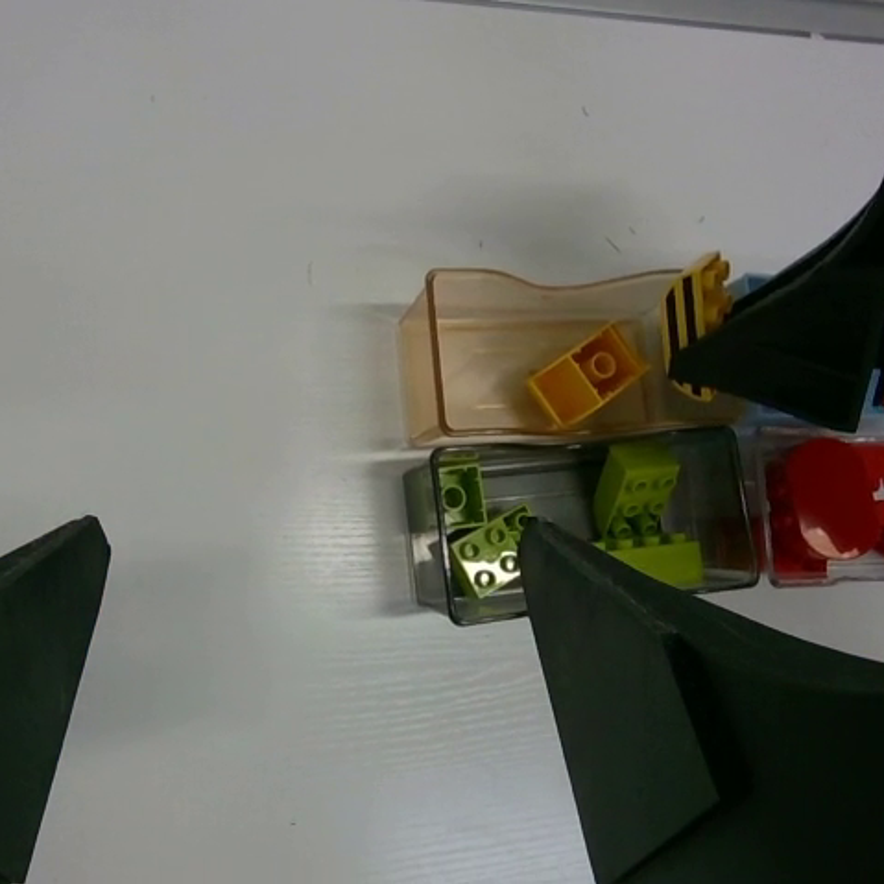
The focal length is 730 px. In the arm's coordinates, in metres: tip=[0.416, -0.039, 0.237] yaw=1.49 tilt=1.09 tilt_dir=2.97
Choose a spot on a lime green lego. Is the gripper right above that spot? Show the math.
Lime green lego: pixel (486, 563)
Spot straight below the gripper: (248, 573)
Offset right in the picture ~ 0.119 m
Offset up in the picture ~ 0.005 m
Picture right, in the arm's axes = (cos(yaw), sin(yaw)) = (cos(1.49), sin(1.49)) = (0.081, 0.997)
Picture up, in the arm's axes = (-sin(yaw), cos(yaw)) = (-0.997, 0.081)
Move = offset right * picture right + offset up * picture up = 0.119 * (0.081, 0.997) + 0.005 * (-0.997, 0.081) = (0.005, 0.119) m
Target = tip + move = (0.416, -0.039) + (0.005, 0.119) = (0.421, 0.080) m
Length of the move = sqrt(0.005**2 + 0.119**2) = 0.119 m
Lined up (within 0.02 m)? 0.119 >= 0.02, so no
